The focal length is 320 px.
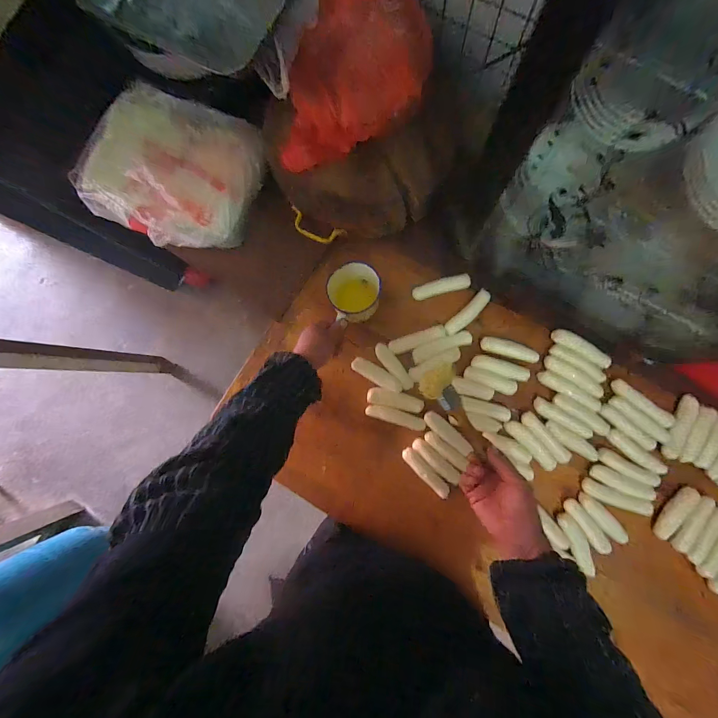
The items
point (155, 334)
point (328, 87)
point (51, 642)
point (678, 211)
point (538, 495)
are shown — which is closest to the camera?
point (51, 642)

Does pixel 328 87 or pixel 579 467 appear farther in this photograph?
pixel 579 467

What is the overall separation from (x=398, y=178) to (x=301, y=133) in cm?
18.5

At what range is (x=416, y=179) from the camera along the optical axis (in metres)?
0.588

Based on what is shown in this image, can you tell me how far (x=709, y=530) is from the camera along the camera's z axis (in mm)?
560

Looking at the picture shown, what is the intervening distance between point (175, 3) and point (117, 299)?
140.2cm

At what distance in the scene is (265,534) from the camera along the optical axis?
4.188ft

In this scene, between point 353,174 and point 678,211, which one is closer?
point 678,211

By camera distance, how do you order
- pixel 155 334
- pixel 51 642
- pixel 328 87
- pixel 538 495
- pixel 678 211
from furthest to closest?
pixel 155 334 > pixel 538 495 > pixel 328 87 > pixel 678 211 > pixel 51 642

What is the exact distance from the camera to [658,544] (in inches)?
22.57

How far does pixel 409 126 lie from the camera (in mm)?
552

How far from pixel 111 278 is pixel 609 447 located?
1.945 m

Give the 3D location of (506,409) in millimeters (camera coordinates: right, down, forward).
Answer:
(277, 95, 602)

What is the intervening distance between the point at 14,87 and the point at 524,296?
0.988 m

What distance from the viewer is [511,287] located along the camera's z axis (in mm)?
613

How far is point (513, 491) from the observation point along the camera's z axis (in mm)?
431

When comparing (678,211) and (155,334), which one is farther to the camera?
(155,334)

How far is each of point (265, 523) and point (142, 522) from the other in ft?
3.765

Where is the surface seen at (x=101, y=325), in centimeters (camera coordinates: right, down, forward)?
(-133.5, -17.6, 166.0)

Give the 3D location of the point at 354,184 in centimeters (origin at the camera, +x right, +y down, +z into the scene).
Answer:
(-0.8, -32.1, 59.1)

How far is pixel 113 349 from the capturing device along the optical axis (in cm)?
163.9

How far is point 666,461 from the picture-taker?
1.903 ft

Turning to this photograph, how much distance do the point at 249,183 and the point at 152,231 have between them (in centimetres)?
20.8
